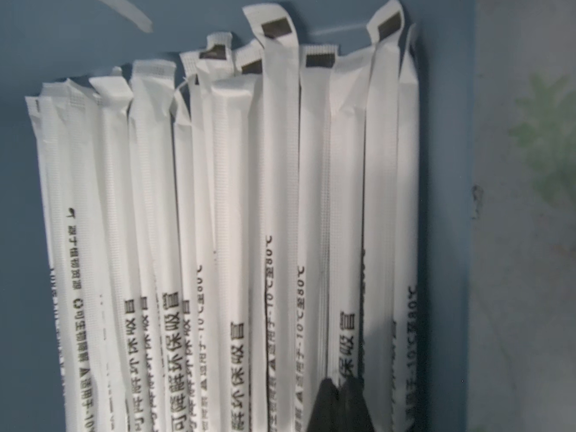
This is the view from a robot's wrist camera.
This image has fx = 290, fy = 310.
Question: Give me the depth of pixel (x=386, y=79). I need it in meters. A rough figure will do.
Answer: Approx. 0.09 m.

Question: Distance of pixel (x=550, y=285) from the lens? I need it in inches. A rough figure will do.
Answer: Approx. 3 in.

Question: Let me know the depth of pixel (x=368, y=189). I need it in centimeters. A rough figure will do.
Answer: Approx. 9 cm.

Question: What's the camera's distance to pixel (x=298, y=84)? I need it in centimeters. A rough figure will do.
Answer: Approx. 10 cm.

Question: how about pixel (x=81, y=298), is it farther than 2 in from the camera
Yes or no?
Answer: Yes.

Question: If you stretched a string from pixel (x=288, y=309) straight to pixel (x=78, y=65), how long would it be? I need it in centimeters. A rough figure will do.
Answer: Approx. 12 cm.

